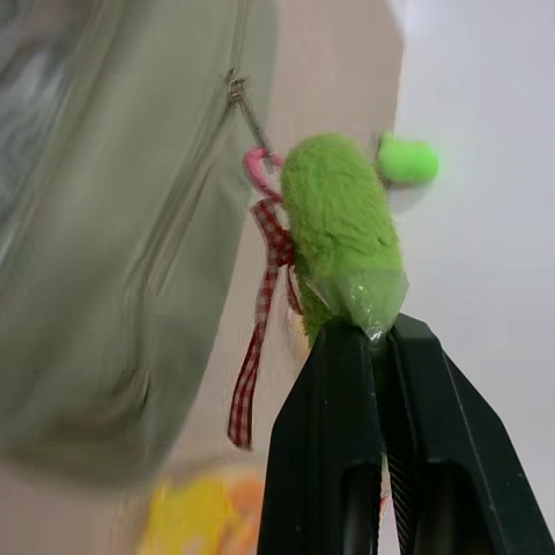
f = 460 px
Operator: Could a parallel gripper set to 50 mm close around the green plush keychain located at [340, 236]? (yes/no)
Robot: Yes
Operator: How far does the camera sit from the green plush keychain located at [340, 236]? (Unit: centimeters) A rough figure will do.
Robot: About 10 cm
